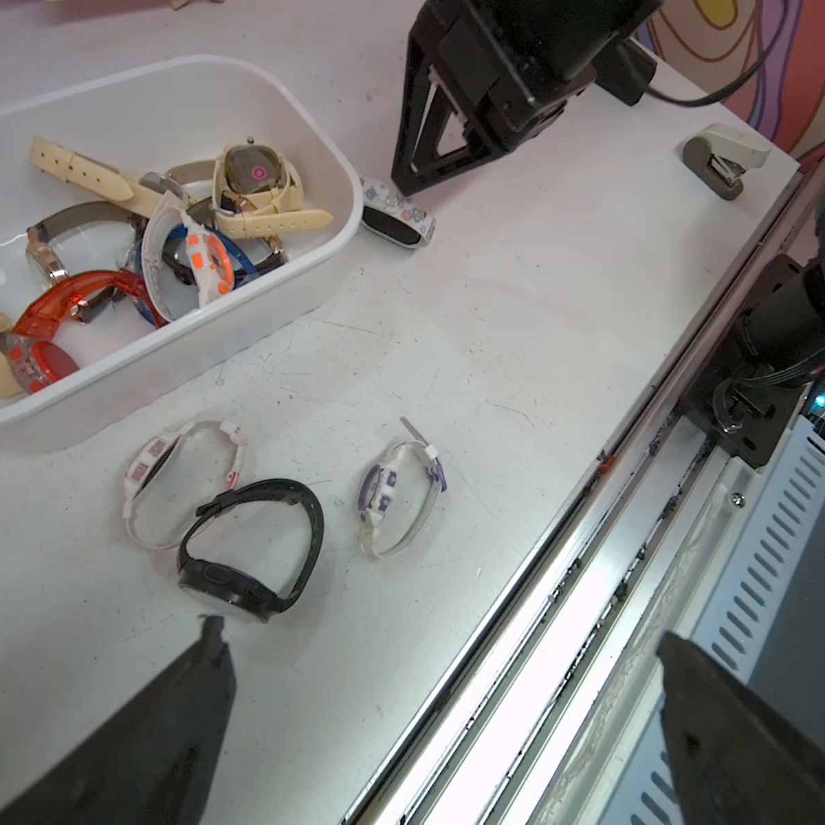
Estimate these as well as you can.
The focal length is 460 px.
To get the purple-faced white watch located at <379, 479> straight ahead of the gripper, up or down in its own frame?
down

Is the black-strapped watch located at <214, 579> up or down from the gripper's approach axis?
down

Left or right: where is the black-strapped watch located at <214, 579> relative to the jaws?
left

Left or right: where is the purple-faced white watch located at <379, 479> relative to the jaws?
left

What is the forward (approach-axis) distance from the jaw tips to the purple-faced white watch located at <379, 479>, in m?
approximately 0.140 m

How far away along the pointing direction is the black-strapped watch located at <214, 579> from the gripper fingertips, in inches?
approximately 3.3 in

